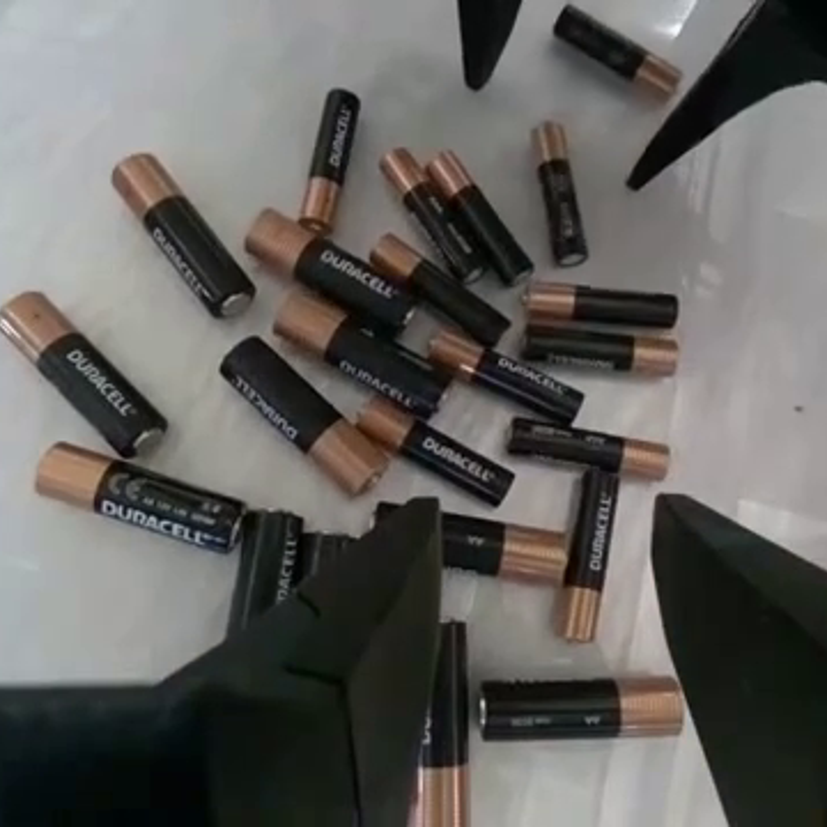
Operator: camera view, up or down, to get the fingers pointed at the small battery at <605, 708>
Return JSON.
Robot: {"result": "down"}
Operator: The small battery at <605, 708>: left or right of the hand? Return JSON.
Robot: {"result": "right"}
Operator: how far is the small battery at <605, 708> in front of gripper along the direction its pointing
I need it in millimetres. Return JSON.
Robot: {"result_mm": 44}
